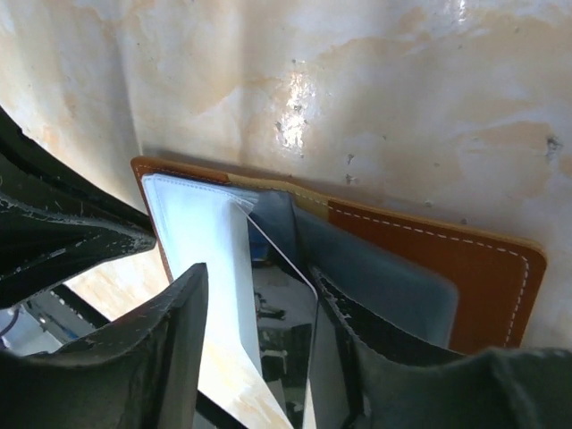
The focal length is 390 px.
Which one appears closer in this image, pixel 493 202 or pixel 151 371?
pixel 151 371

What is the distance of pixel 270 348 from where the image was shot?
0.161 m

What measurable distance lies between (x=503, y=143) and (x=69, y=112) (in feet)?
0.665

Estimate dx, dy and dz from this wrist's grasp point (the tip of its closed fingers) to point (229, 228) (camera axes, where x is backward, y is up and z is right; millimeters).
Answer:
(-7, 16, -11)

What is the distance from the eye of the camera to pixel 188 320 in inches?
3.79

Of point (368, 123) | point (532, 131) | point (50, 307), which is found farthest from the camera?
point (50, 307)

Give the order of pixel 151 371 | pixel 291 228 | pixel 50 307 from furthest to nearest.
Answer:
pixel 50 307 → pixel 291 228 → pixel 151 371

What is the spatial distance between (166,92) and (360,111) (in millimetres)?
81

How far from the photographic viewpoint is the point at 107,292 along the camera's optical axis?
1.001ft

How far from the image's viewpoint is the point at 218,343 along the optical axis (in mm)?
230

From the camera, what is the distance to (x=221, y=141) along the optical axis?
0.146 m

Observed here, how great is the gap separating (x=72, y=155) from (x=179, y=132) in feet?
0.348

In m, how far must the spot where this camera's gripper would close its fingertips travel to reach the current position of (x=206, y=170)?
0.045

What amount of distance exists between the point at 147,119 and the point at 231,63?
2.29 inches

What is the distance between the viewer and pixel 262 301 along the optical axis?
15.3 cm

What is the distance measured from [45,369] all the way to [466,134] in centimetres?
9.7

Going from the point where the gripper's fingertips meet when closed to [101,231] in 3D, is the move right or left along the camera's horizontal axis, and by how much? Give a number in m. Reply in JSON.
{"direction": "left", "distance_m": 0.071}

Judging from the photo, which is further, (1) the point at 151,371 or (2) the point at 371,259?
(2) the point at 371,259

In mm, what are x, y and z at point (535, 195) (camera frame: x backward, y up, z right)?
(-95, 5, 59)

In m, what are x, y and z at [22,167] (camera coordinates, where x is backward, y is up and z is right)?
(-0.137, 0.017, -0.098)

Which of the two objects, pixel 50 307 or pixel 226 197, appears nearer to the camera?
pixel 226 197

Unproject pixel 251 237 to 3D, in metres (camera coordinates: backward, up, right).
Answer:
(-0.146, -0.009, -0.013)

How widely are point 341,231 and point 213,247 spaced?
0.211ft

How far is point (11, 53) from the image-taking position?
0.678 feet

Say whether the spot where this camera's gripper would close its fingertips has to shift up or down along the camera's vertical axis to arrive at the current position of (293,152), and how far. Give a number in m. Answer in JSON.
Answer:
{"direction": "up", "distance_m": 0.042}

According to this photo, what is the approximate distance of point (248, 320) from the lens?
17.1cm

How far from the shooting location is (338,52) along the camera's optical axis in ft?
0.343
